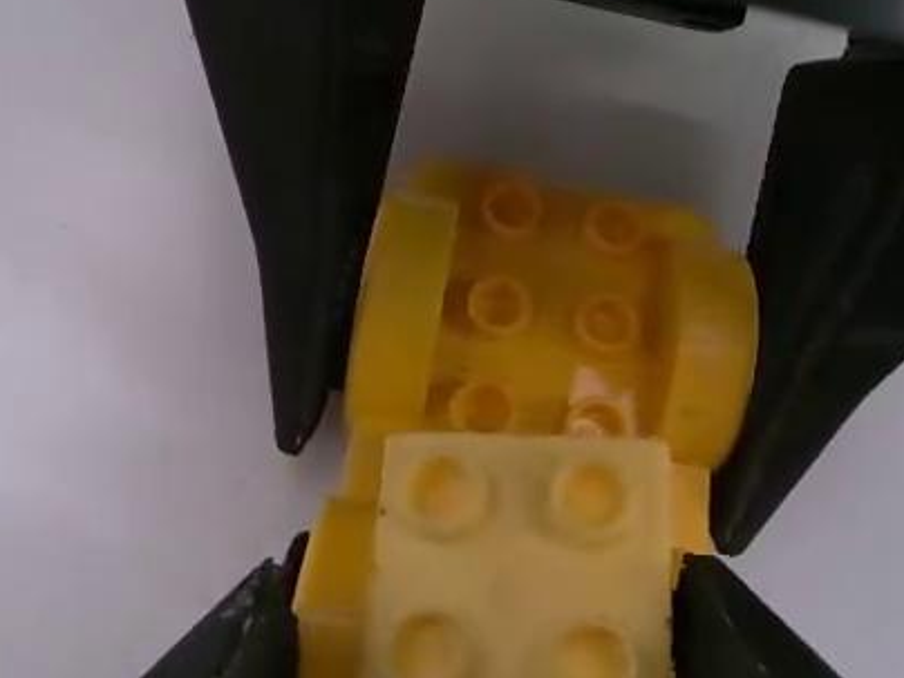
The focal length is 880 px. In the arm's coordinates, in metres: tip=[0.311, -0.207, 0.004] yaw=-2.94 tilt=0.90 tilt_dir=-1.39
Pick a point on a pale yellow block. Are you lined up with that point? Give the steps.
Pale yellow block: pixel (515, 647)
Spot straight below the gripper: (466, 612)
Error right in the picture ≈ 0.005 m
Error up in the picture ≈ -0.004 m
Picture right, in the arm's axes = (cos(yaw), sin(yaw)) = (cos(-2.94), sin(-2.94)) = (-0.980, -0.200)
Picture up, in the arm's axes = (-sin(yaw), cos(yaw)) = (0.200, -0.980)
Move = error right × picture right + error up × picture up = 0.005 × (-0.980, -0.200) + (-0.004) × (0.200, -0.980) = (-0.006, 0.003) m
Goal = tip + move = (0.311, -0.207) + (-0.006, 0.003) = (0.305, -0.204) m
Distance to move = √((-0.006)² + 0.003²) = 0.007 m
Lined up (within 0.02 m)? 0.007 < 0.02, so yes
